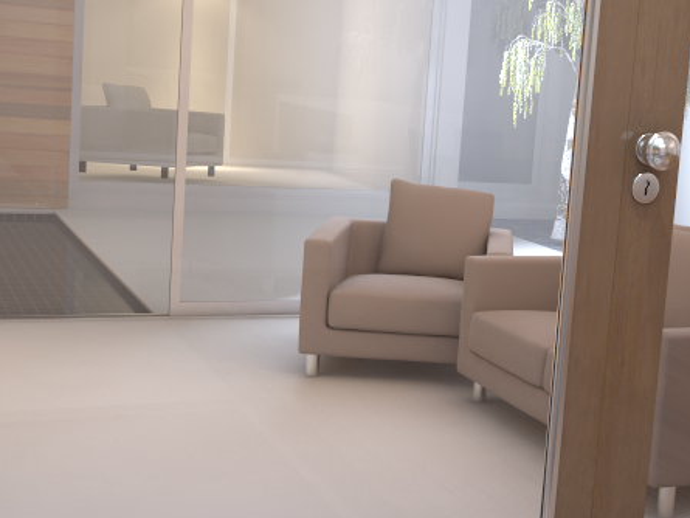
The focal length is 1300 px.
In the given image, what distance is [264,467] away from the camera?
2347 mm

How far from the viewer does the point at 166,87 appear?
2.20m

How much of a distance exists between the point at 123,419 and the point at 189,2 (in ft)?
2.18

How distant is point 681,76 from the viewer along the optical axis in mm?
2454

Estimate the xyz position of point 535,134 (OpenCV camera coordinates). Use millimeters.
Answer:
(339, -229, 2393)

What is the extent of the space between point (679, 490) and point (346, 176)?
0.96m

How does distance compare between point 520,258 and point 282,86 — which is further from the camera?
point 520,258

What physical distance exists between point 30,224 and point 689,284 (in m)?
1.18

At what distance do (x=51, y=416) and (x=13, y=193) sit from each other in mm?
351

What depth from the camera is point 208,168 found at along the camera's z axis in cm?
224

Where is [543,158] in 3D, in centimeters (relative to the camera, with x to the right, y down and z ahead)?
(36, -18, 240)

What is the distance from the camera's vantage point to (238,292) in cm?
229

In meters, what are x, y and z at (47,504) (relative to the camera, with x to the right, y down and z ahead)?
(-0.43, 0.39, 2.26)

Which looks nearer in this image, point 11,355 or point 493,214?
point 11,355

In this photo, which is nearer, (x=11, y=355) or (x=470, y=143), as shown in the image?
(x=11, y=355)

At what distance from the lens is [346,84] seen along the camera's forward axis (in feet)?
7.49

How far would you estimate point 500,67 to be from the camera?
7.72 ft

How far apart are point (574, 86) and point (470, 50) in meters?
0.21

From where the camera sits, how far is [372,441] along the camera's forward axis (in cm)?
240

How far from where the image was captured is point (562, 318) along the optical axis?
8.08 ft

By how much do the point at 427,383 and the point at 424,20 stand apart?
642 millimetres
